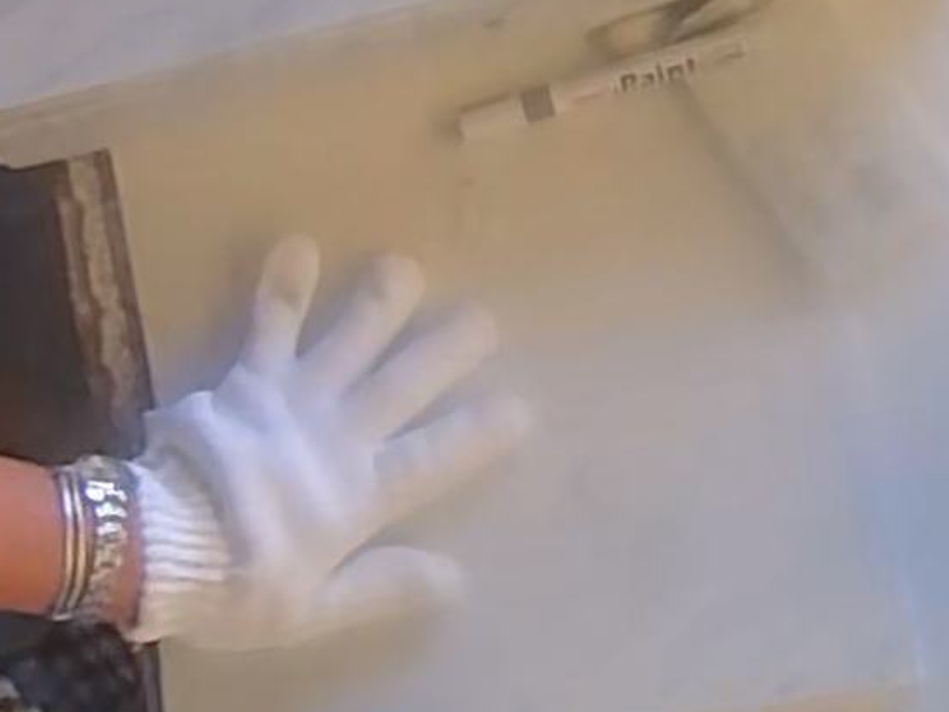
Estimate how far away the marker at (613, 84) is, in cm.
58.4
